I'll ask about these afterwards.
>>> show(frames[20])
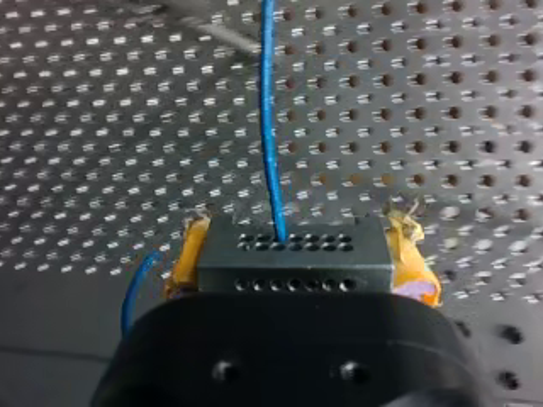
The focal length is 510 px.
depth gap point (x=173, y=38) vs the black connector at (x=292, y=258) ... 22.9 centimetres
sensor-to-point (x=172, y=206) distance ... 35.3 centimetres
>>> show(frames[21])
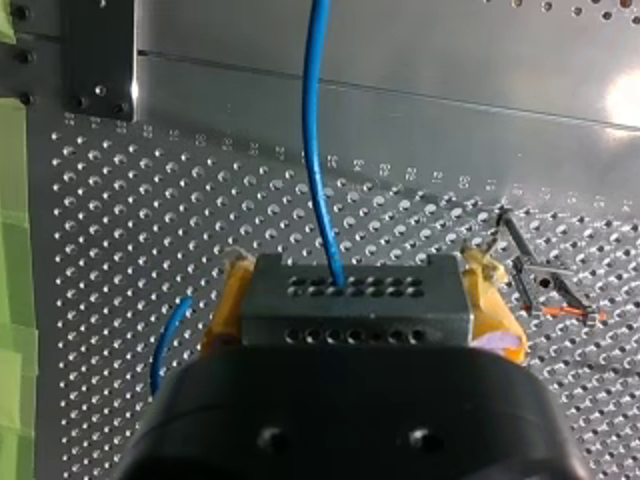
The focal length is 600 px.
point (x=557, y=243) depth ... 44.8 centimetres
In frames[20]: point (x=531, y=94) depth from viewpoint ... 28.4 centimetres
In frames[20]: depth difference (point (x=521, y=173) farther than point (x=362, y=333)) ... 21.4 centimetres
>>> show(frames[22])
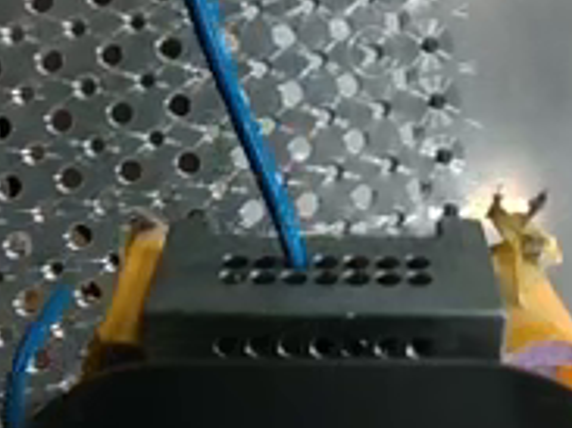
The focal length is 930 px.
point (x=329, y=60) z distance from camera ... 32.7 centimetres
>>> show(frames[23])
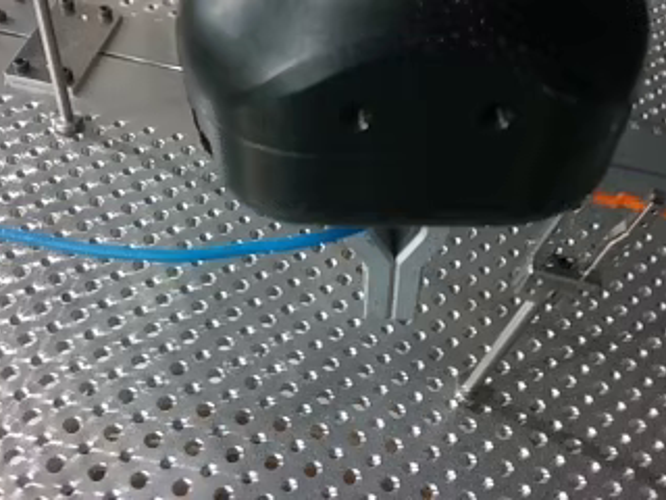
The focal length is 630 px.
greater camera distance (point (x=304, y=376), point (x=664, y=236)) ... point (x=664, y=236)
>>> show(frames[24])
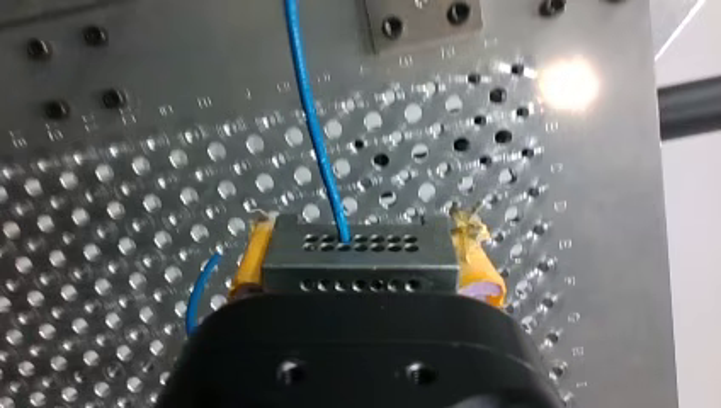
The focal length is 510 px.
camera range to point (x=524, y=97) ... 24.5 centimetres
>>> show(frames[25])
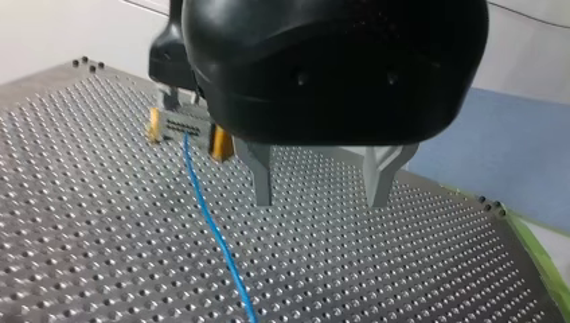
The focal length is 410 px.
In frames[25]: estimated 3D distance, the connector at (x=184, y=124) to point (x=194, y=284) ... 15.1 centimetres
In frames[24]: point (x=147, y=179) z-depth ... 26.4 centimetres
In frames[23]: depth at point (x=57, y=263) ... 36.7 centimetres
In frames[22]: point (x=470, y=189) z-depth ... 33.5 centimetres
